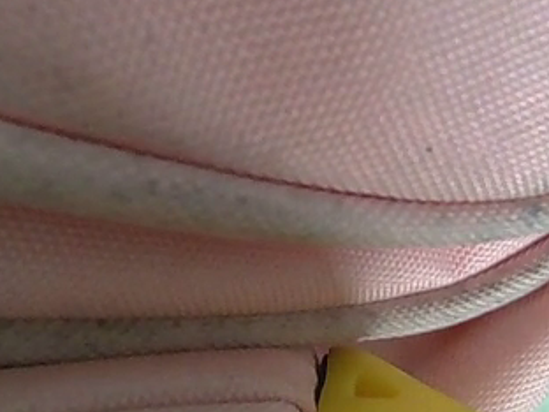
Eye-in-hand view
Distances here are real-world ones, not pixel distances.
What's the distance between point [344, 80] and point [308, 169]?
About 1.0 centimeters, straight-line.
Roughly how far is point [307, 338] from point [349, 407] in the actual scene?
About 0.9 centimeters apart.
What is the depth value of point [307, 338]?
Roughly 8.0 centimeters from the viewpoint.
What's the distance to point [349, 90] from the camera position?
Depth: 6.3 centimeters.
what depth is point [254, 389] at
About 7.0 centimeters from the camera.
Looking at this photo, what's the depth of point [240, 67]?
It's roughly 6.0 centimeters from the lens.
